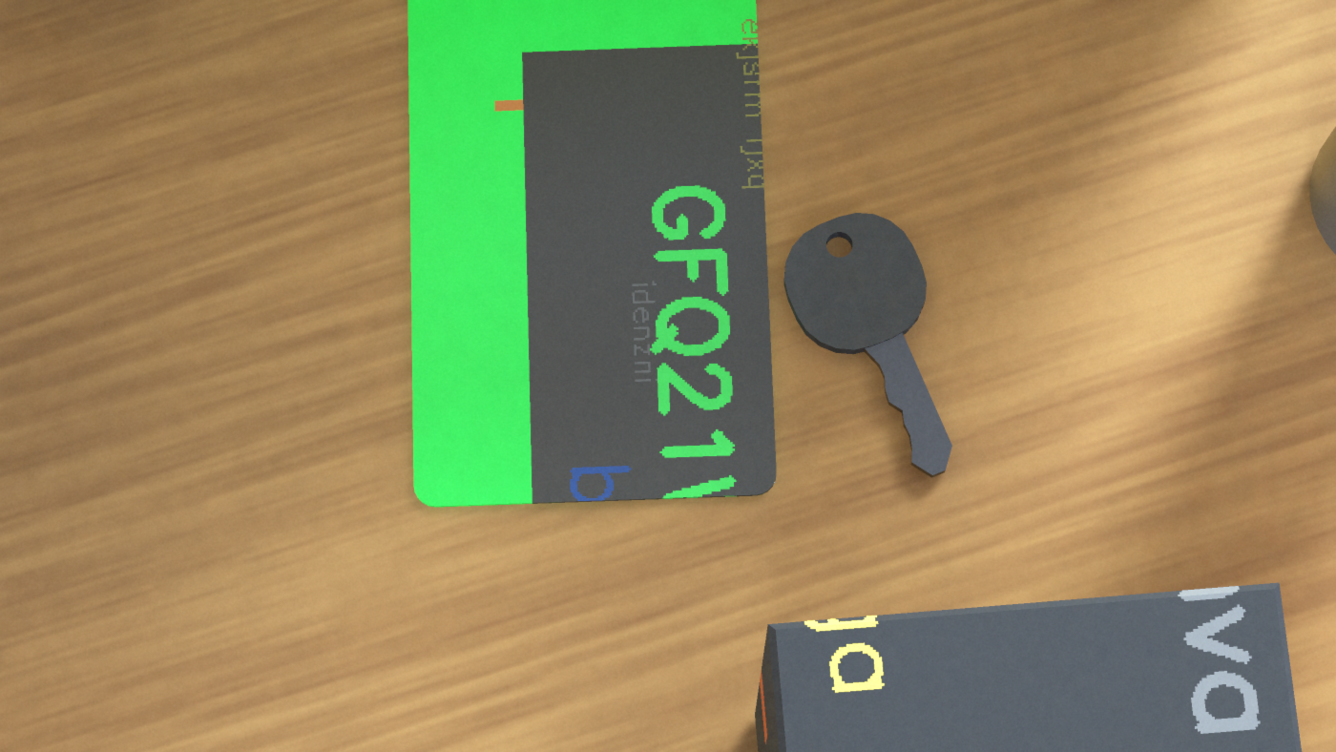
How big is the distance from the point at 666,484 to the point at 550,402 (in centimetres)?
2.1

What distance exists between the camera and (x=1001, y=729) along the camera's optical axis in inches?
12.38

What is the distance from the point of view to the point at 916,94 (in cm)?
42.7

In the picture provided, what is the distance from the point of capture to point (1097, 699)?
1.034ft

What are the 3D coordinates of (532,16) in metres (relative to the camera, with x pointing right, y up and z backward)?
(-0.021, 0.056, -0.430)

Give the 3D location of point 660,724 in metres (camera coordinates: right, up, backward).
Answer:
(-0.001, -0.051, -0.405)

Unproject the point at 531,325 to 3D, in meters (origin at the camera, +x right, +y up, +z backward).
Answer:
(-0.021, 0.008, -0.418)

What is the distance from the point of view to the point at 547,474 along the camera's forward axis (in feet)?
1.354

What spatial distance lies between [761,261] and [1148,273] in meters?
0.059

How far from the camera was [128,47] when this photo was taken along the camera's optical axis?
1.412 feet

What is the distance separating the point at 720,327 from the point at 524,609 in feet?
0.169

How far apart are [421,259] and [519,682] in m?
0.066

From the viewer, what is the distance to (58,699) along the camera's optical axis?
0.407 meters

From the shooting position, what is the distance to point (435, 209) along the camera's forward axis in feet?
1.387

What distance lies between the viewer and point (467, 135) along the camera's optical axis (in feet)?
1.396

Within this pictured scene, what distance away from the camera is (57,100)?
429mm

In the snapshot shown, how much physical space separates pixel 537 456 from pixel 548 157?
0.047 m
